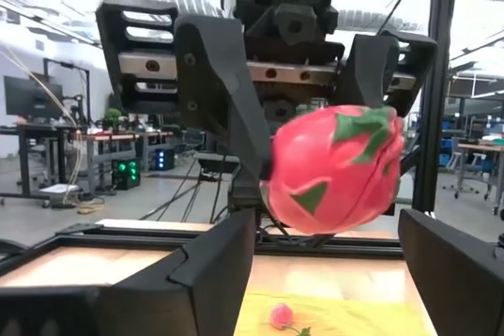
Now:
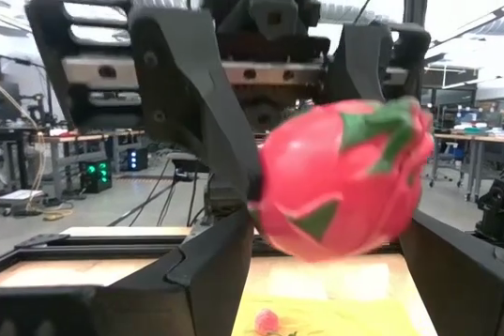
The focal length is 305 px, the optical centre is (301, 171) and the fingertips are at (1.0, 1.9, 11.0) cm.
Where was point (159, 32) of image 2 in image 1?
[198, 36]
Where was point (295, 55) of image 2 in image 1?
[312, 59]
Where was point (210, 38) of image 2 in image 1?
[239, 42]
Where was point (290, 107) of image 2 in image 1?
[304, 104]
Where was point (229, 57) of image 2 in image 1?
[254, 58]
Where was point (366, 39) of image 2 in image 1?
[374, 48]
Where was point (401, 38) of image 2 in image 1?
[410, 47]
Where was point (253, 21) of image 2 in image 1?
[277, 28]
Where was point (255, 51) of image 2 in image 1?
[277, 53]
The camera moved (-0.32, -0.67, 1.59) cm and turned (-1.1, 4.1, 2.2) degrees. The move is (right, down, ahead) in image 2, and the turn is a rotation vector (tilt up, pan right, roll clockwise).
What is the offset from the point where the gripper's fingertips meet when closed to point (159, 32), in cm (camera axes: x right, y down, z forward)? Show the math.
In image 1: (198, 36)
Lens distortion: small
Corrected for the turn = (198, 36) rotated by (1.1, -4.1, -2.2) degrees = (167, 30)
Disparity in x = 167 − 159 = 8 px, too small to triangulate
Depth by eye ≈ 11.3 cm
Right of the camera = (x − centre x) × depth / focal length = (159 − 301) × 11.3 / 305 = -5.3 cm
Down from the camera = (y − centre y) × depth / focal length = (32 − 171) × 11.3 / 305 = -5.1 cm
From the fingertips = (right, down, depth) − fingertips = (-5.3, -5.1, 11.3) − (1.0, 1.9, 11.0) = (-6.3, -7.0, 0.3) cm
Would the fingertips close on that exact spot? no
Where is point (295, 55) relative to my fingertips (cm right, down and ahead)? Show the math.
In image 1: (312, 59)
Lens distortion: small
Corrected for the turn = (312, 59) rotated by (1.1, -4.1, -2.2) degrees = (286, 52)
Disparity in x = 286 − 295 = -9 px, too small to triangulate
Depth by eye ≈ 16.0 cm
Right of the camera = (x − centre x) × depth / focal length = (295 − 301) × 16.0 / 305 = -0.3 cm
Down from the camera = (y − centre y) × depth / focal length = (55 − 171) × 16.0 / 305 = -6.1 cm
From the fingertips = (right, down, depth) − fingertips = (-0.3, -6.1, 16.0) − (1.0, 1.9, 11.0) = (-1.3, -8.0, 5.0) cm
Would the fingertips close on that exact spot? no
